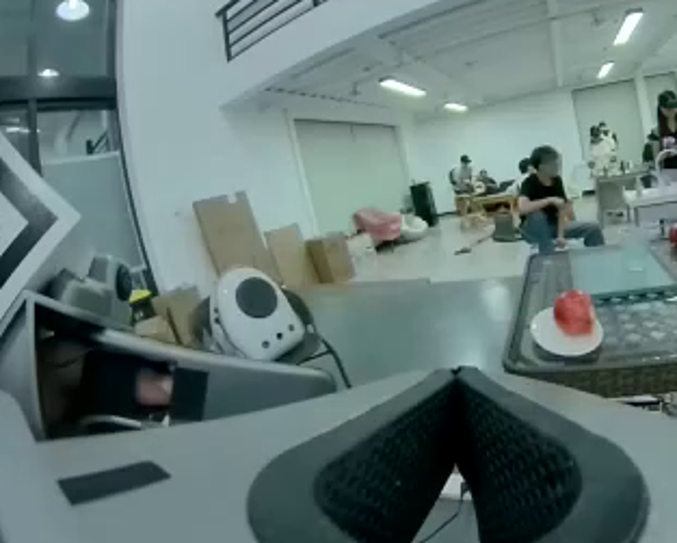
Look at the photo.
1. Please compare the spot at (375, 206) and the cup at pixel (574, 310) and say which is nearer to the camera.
cup at pixel (574, 310)
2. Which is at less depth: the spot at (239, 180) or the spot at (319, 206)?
spot at (239, 180)
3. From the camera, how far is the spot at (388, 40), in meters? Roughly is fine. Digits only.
3.0
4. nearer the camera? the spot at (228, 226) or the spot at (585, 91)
spot at (228, 226)
